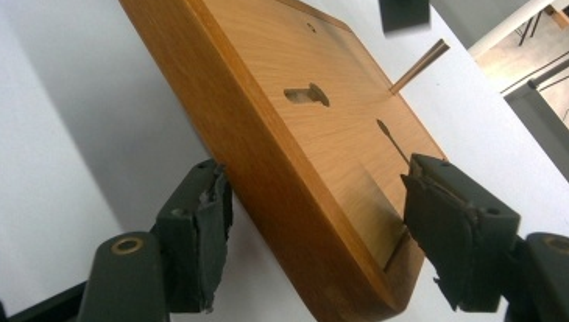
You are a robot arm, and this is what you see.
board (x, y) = (320, 139)
